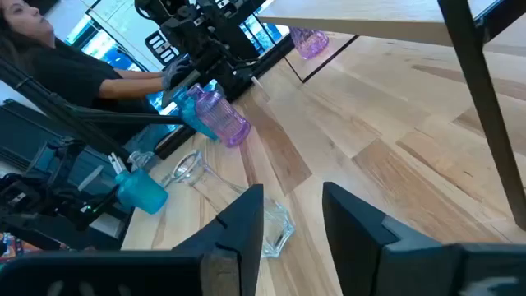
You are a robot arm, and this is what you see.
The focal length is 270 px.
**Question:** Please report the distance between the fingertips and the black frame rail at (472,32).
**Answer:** It measures 86 mm.

